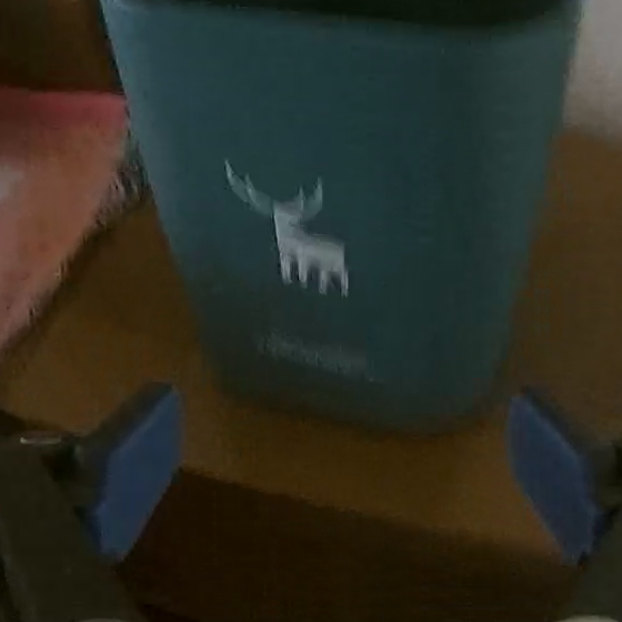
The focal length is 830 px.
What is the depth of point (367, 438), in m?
0.51
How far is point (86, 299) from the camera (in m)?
0.59
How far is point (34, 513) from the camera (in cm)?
7.5
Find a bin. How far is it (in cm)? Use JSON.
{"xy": [344, 37], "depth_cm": 29.6}
